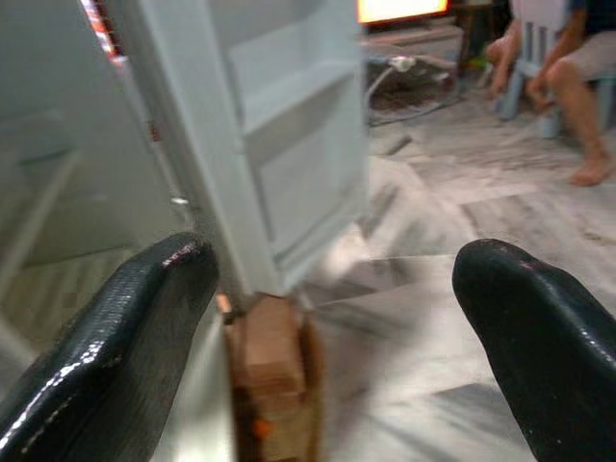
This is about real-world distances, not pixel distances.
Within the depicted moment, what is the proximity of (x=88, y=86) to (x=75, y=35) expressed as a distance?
0.057m

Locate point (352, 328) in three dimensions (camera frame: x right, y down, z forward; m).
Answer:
(0.109, 0.257, 1.025)

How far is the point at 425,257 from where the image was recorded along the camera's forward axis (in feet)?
3.927

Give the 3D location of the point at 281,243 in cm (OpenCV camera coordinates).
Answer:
(-6.0, 2.5, 80.2)

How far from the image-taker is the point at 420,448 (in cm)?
80.9

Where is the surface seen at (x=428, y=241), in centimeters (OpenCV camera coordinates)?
(37.6, 3.3, 124.9)

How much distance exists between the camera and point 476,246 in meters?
0.098

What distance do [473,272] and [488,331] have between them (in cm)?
1.4

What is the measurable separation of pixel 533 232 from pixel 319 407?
0.866 metres

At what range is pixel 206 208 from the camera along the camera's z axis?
63.1 centimetres

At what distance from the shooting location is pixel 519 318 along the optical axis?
79 mm

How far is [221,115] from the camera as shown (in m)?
0.541

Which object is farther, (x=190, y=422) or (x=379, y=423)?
(x=379, y=423)

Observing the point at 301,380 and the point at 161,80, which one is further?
the point at 301,380

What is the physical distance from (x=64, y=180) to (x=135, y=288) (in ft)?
1.851

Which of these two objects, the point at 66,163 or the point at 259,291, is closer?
the point at 66,163

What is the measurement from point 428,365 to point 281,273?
43.4 centimetres

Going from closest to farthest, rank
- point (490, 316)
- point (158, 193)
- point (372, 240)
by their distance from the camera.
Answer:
point (490, 316) < point (158, 193) < point (372, 240)

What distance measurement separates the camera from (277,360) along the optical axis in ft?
2.531

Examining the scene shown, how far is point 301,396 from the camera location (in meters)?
0.864

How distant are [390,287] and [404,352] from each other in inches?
8.41

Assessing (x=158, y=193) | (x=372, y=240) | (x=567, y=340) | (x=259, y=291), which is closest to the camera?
(x=567, y=340)

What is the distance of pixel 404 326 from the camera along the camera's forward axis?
101.0 centimetres
